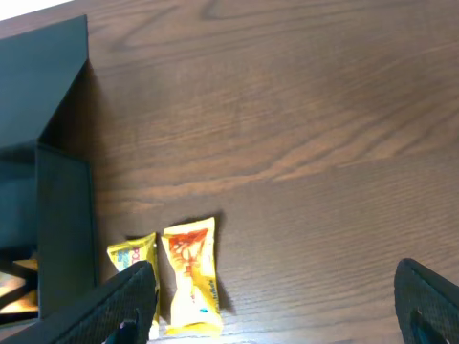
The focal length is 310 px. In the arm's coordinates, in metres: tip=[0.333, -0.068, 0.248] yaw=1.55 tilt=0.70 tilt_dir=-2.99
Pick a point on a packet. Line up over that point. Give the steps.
Packet: pixel (187, 238)
Where the gripper would land: (305, 262)
Gap right in the image ≈ -0.128 m
Gap up in the image ≈ 0.023 m
Image right, in the arm's axes = (cos(yaw), sin(yaw)) = (cos(1.55), sin(1.55)) = (0.021, 1.000)
Image up, in the arm's axes = (-sin(yaw), cos(yaw)) = (-1.000, 0.021)
Move = gap right × image right + gap up × image up = -0.128 × (0.021, 1.000) + 0.023 × (-1.000, 0.021) = (-0.026, -0.128) m
Goal = tip + move = (0.333, -0.068) + (-0.026, -0.128) = (0.307, -0.196) m
Length of the move = √((-0.026)² + (-0.128)²) = 0.131 m
Lined up before the move (within 0.02 m)? 0.131 ≥ 0.02, so no
